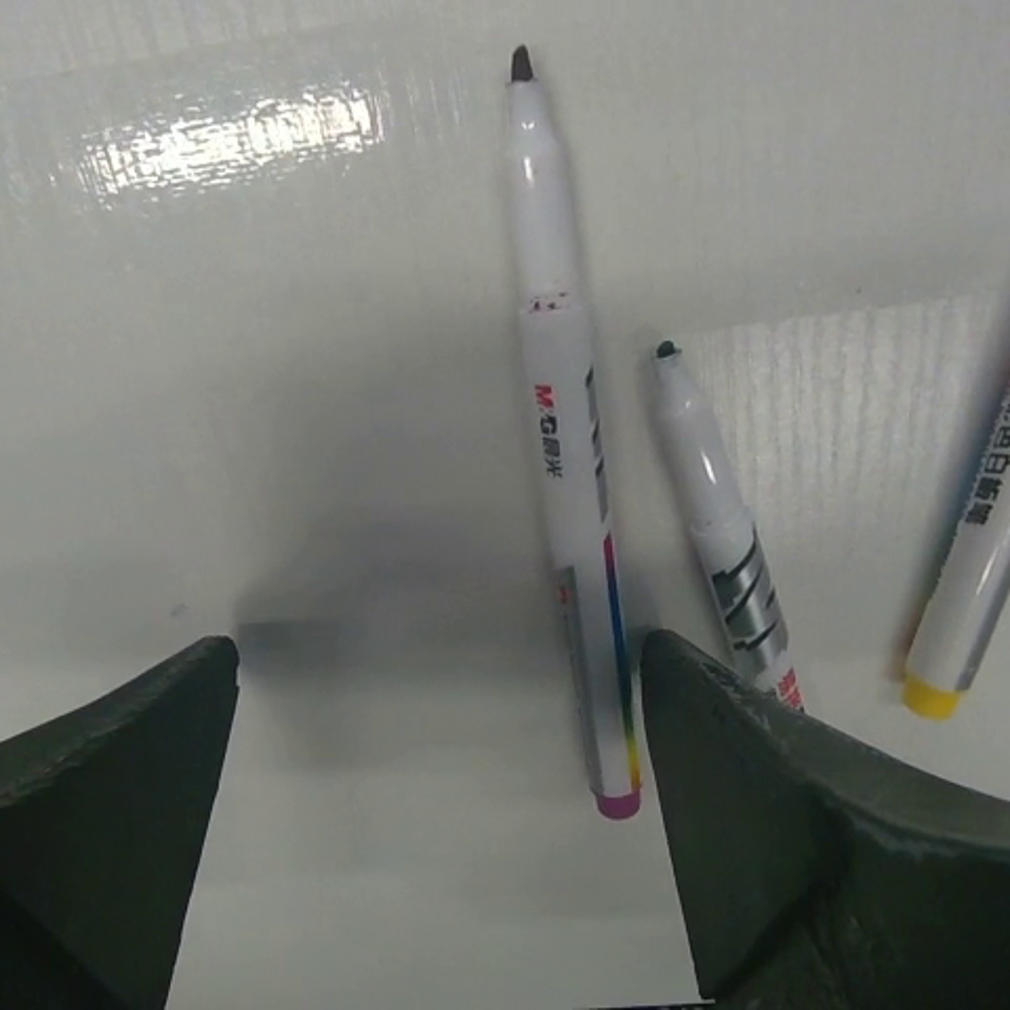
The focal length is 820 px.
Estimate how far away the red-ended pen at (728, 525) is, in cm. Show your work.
True span ≈ 1.1 cm
Endpoints: (687, 540), (752, 518)
Span in the image = √((752 − 687)² + (540 − 518)²) = 69 px
Depth = focal length × true span / span in the image = 820 × 1.1 / 69 = 13.1 cm
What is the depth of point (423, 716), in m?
0.16
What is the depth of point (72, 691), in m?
0.16
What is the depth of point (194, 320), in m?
0.13
